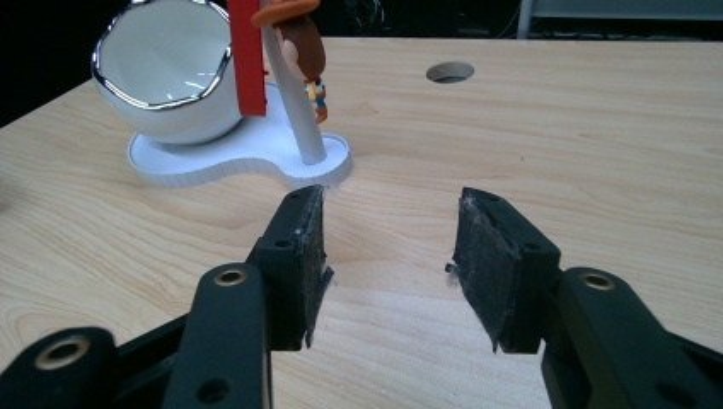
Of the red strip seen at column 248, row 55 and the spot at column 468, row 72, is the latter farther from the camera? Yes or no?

yes

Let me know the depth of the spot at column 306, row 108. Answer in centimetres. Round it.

About 26cm.

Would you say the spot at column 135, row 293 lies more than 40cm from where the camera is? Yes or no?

no

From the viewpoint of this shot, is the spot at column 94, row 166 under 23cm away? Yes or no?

no

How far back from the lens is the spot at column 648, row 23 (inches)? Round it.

It's 60in away.

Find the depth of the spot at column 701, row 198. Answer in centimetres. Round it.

Its depth is about 22cm.

